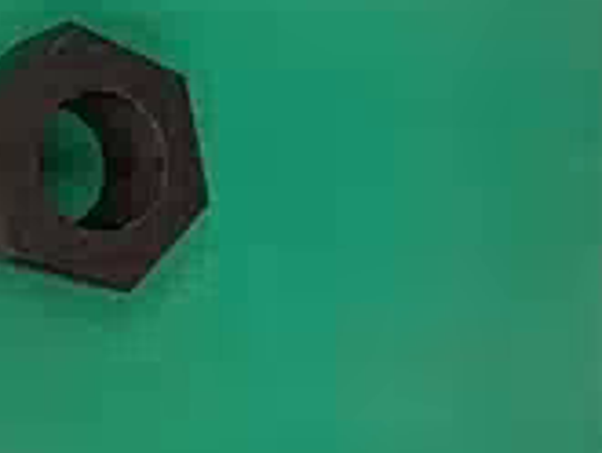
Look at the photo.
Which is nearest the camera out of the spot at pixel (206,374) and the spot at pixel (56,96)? spot at pixel (56,96)
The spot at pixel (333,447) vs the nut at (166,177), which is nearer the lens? nut at (166,177)
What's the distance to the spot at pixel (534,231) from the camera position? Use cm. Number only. 54.9
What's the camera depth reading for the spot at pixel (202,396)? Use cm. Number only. 37.5
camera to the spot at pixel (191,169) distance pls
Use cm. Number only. 30.5
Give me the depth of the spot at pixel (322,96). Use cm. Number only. 42.1
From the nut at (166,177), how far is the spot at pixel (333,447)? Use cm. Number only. 20.5
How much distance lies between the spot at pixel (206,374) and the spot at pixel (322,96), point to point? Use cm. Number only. 15.7
